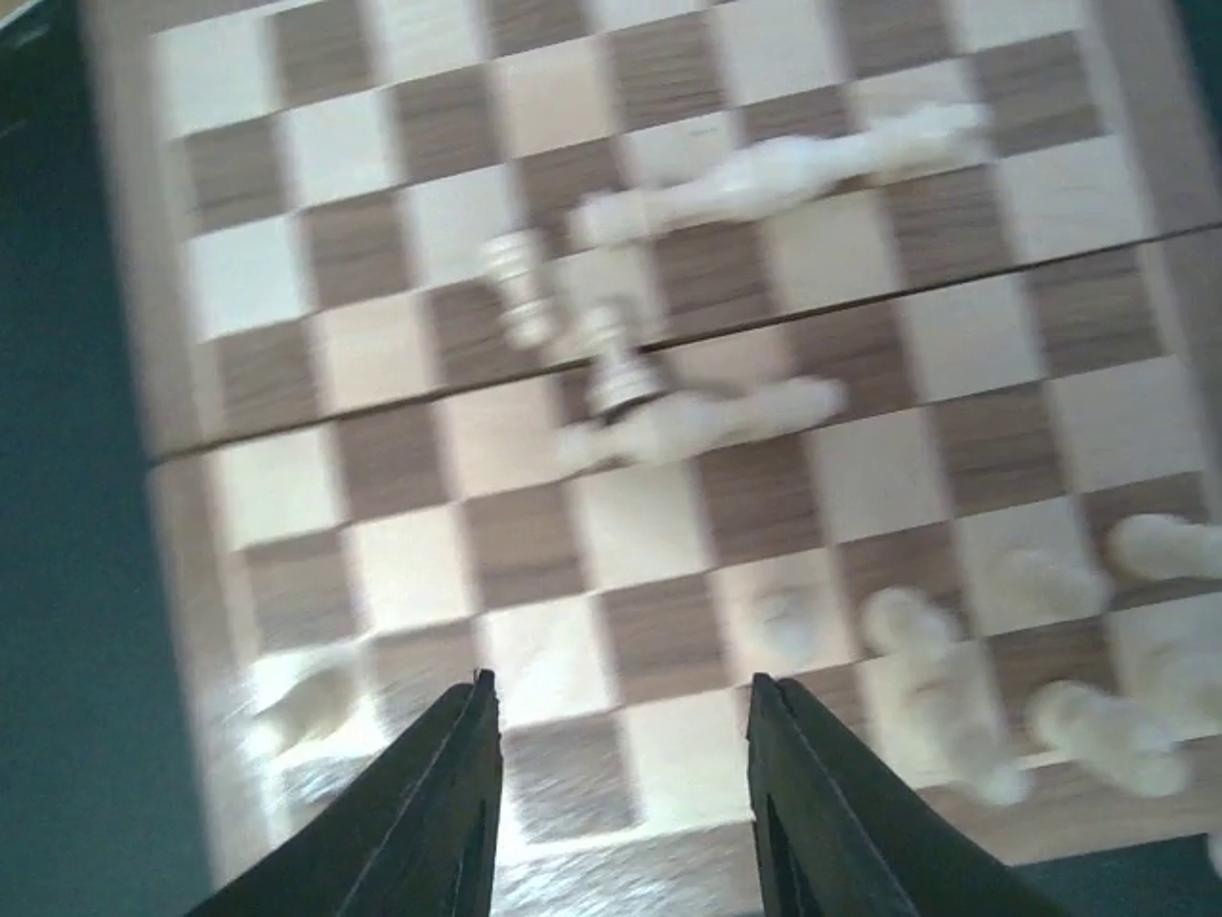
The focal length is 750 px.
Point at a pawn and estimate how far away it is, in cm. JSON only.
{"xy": [1110, 734], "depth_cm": 15.3}
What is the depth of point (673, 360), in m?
0.194
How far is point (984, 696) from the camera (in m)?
0.183
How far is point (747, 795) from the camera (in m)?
0.186
